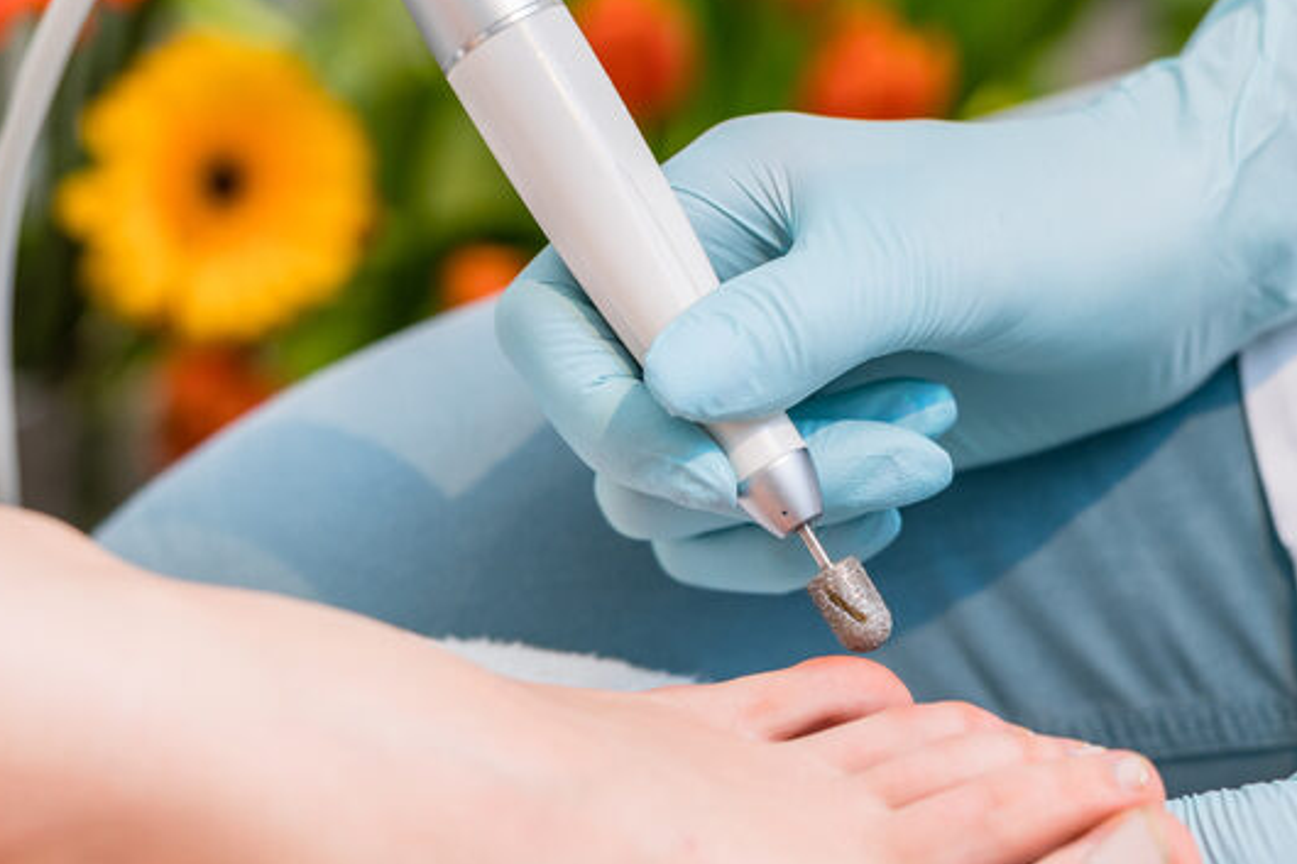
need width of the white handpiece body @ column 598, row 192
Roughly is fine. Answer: Approximately 20 mm
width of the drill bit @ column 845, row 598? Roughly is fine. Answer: Approximately 9 mm
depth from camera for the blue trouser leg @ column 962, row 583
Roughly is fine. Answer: Approximately 496 mm
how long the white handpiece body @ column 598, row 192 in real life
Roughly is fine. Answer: Approximately 80 mm
